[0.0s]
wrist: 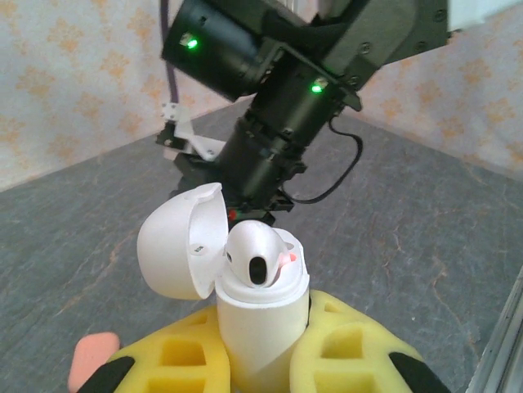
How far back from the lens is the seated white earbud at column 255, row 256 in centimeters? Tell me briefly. 6.2 cm.
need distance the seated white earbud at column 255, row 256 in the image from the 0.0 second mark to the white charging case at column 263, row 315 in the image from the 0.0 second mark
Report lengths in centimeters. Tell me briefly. Around 1.2 cm, point to point.
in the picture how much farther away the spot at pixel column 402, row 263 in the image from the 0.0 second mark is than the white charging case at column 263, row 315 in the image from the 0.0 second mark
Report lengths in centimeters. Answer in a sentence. It's 39.7 cm deeper.
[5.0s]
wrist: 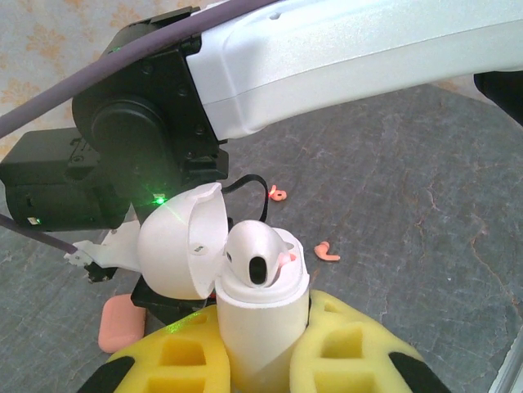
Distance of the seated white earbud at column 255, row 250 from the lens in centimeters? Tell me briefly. Depth: 6.3 cm.
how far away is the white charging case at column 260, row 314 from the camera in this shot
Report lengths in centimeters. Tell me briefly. Looks like 6.2 cm.
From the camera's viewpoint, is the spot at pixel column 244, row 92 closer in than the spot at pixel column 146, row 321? Yes
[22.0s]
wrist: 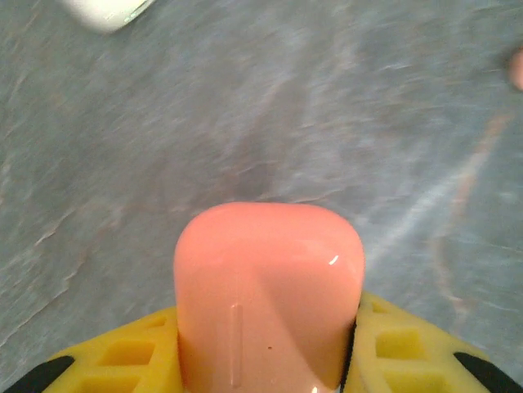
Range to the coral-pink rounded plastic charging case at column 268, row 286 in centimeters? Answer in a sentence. The depth is 6.7 cm.
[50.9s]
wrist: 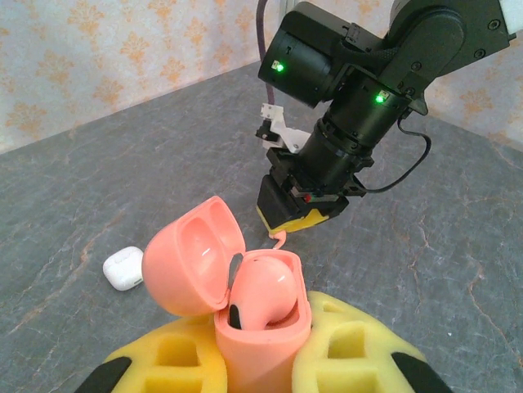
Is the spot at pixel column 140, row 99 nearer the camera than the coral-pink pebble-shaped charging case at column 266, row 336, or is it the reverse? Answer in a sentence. Pretty sure it's the coral-pink pebble-shaped charging case at column 266, row 336.
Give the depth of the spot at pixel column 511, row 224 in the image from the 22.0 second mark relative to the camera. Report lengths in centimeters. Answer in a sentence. I'd say 16.9 cm.
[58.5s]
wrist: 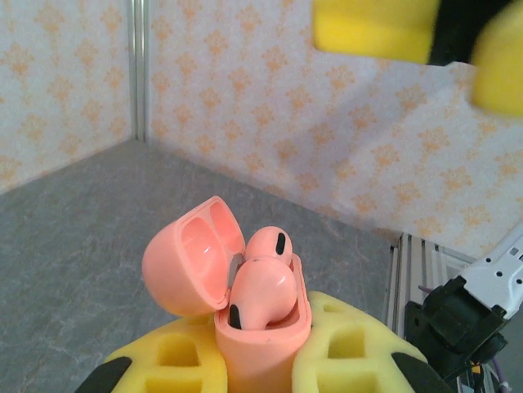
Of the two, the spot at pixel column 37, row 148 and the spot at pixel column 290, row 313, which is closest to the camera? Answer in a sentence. The spot at pixel column 290, row 313 is the nearer one.
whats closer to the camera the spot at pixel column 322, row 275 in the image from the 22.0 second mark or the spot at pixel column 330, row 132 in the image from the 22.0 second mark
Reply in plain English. the spot at pixel column 322, row 275 in the image from the 22.0 second mark
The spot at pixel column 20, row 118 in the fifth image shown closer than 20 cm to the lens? No
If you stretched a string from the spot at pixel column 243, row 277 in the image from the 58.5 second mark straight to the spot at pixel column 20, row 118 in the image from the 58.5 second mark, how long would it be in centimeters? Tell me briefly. Around 70.0 cm, point to point.
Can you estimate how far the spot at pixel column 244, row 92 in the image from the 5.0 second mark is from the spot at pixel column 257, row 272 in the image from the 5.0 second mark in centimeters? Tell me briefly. Approximately 11.0 cm.
